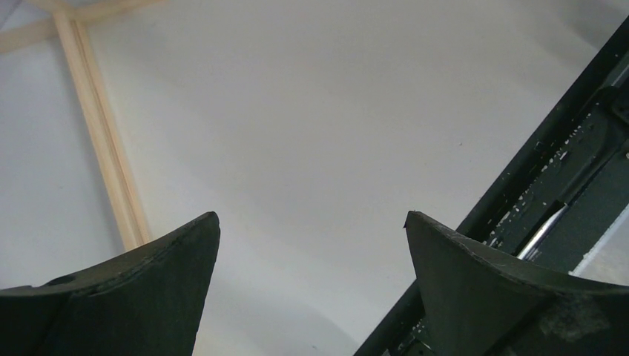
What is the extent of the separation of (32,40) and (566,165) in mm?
786

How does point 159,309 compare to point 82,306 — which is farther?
point 159,309

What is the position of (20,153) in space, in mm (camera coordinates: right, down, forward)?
(-436, -38, 466)

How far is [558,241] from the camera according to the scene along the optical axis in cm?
44.0

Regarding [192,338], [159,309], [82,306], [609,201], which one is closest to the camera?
[82,306]

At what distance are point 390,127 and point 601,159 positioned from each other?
0.967 feet

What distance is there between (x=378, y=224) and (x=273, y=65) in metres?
0.272

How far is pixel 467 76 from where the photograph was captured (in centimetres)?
44.8

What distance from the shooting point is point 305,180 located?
17.89 inches

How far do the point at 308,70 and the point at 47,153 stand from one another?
0.402 meters

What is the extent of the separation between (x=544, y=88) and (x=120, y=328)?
1.796 feet

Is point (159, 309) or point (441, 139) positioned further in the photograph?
point (441, 139)

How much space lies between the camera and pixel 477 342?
3.33 inches

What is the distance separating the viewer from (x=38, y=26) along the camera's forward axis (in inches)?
17.87

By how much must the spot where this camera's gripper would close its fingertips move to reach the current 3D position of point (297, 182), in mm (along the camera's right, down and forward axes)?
(-26, -14, 305)

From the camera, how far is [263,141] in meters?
0.456

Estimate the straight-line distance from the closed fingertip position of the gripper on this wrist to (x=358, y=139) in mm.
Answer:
318

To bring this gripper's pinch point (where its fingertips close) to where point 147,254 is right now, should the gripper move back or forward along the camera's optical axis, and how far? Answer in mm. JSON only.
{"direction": "back", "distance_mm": 56}

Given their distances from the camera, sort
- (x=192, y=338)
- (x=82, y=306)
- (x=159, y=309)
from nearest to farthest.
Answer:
(x=82, y=306), (x=159, y=309), (x=192, y=338)

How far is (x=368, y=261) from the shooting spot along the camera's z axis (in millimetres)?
452

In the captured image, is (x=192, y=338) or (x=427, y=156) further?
(x=427, y=156)

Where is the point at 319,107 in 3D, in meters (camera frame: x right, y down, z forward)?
(0.005, -0.101, 0.454)

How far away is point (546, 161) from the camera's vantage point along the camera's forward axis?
1.456ft

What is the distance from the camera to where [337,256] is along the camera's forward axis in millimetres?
453

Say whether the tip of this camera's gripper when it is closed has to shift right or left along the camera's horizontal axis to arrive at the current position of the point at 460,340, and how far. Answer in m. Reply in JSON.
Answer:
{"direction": "right", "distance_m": 0.045}

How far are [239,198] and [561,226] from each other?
17.87 inches

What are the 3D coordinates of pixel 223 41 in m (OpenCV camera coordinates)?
(-0.133, -0.198, 0.458)
